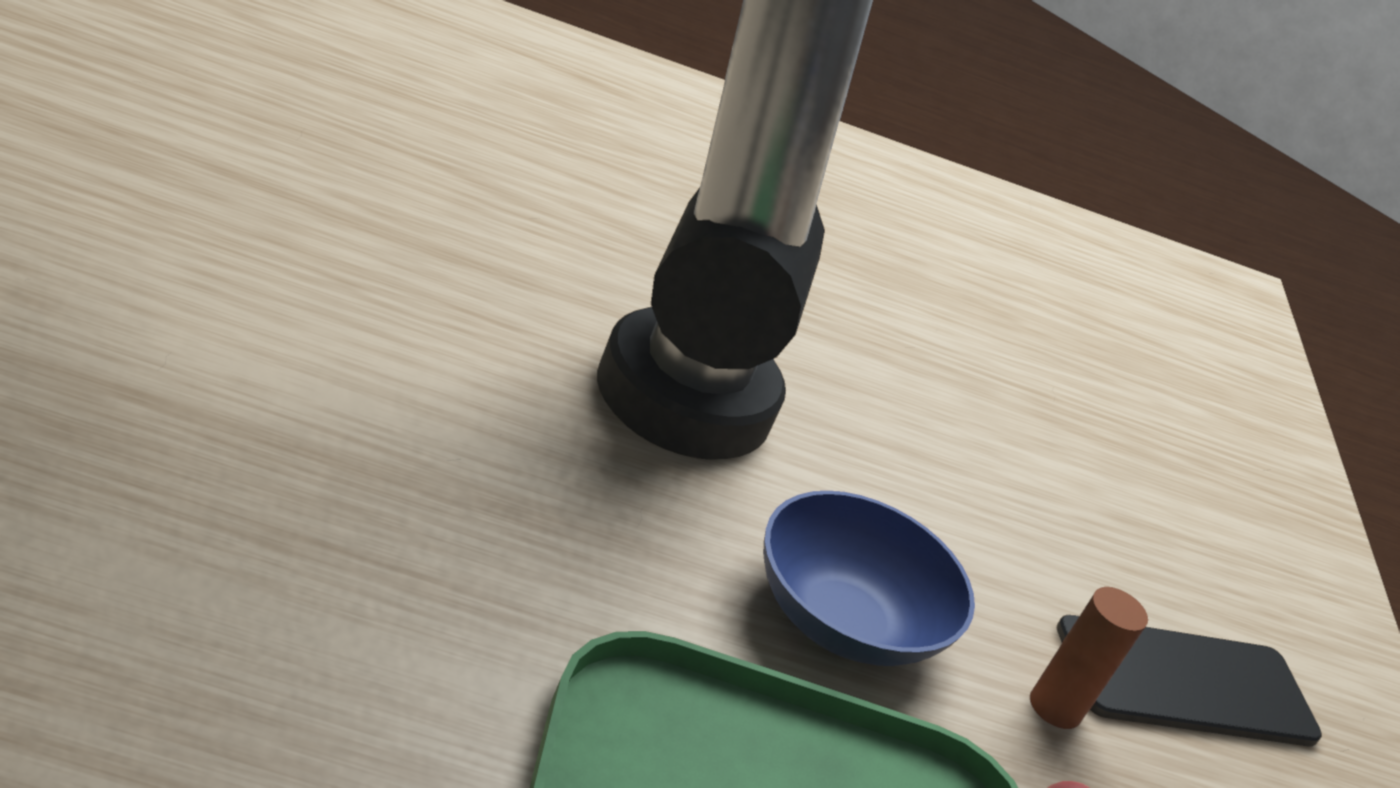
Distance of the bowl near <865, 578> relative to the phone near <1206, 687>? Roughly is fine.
217 mm
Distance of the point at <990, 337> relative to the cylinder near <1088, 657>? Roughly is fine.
392 mm
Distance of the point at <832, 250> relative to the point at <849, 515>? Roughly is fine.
347 mm
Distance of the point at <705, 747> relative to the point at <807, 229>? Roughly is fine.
314 mm
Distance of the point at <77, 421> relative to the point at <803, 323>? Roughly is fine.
511 mm
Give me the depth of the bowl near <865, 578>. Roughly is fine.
1052 mm
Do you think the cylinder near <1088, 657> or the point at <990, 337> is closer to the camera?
the cylinder near <1088, 657>
